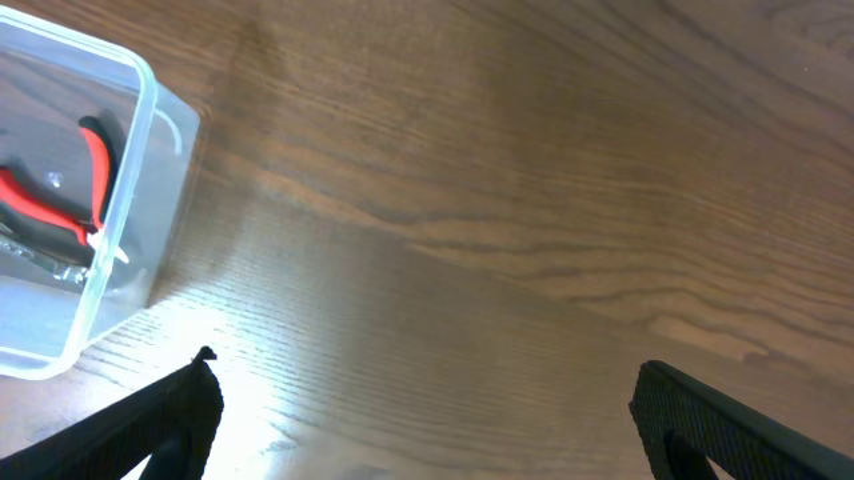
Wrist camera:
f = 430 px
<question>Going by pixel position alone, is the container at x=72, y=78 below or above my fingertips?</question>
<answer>Above.</answer>
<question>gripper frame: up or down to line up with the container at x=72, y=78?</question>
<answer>Up.</answer>
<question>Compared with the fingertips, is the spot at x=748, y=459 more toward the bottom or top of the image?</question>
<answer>Bottom.</answer>
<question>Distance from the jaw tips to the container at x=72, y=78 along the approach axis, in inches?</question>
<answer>About 10.1 in.</answer>
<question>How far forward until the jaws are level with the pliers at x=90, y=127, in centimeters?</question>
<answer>About 23.7 cm.</answer>
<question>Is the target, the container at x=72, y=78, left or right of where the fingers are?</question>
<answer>Left.</answer>
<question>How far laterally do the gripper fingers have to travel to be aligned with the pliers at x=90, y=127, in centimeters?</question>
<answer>Left 23.9 cm.</answer>
